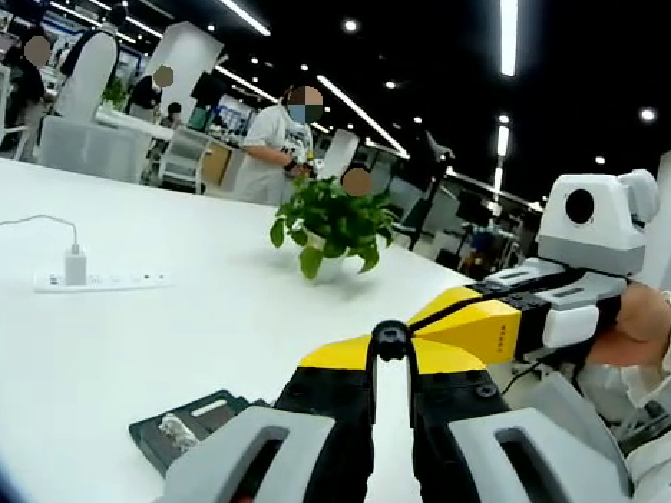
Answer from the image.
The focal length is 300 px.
In the actual world, the spot at 336,377 is how far from the spot at 201,406? A rough figure will do.
~30 cm
Of the spot at 336,377 and the spot at 247,0, which sits deeper in the scene?
The spot at 247,0
Camera distance of the spot at 201,406? A rough figure will do.
~30 cm
What's the distance from my viewpoint to the spot at 496,195? A rough figure will do.
~480 cm
Tell me the distance from the camera to the spot at 452,397. A rough figure will do.
~7 cm
Say which is nearer to the lens: the spot at 257,103 or the spot at 195,414.
The spot at 195,414
